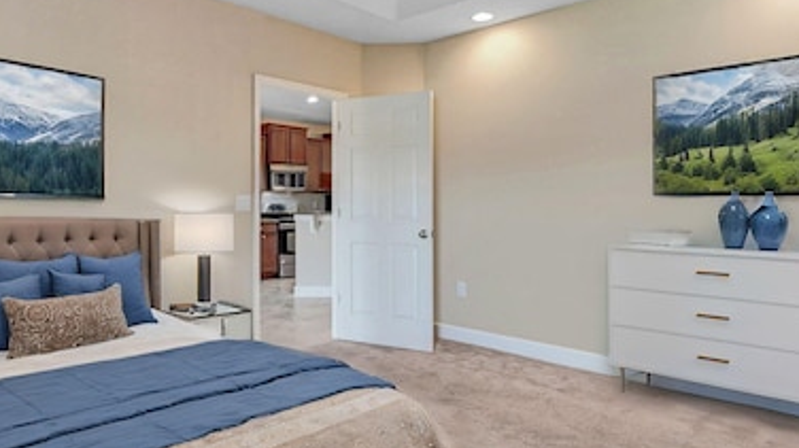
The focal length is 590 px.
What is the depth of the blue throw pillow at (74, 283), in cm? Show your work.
Edges: (50, 285), (105, 278)
Actual size ~ 27.7 cm
Size in the image = sqrt((105 - 50)**2 + (285 - 278)**2) = 55 px
Depth = focal length * actual size / size in the image = 590 * 27.7 / 55 = 297.1 cm
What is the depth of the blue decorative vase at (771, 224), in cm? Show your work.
Edges: (768, 191), (768, 251)
Actual size ~ 33.2 cm
Size in the image = 251 - 191 = 60 px
Depth = focal length * actual size / size in the image = 590 * 33.2 / 60 = 326.5 cm
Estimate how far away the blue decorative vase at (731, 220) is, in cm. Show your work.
Edges: (733, 190), (733, 249)
Actual size ~ 34.0 cm
Size in the image = 249 - 190 = 59 px
Depth = focal length * actual size / size in the image = 590 * 34.0 / 59 = 340.0 cm
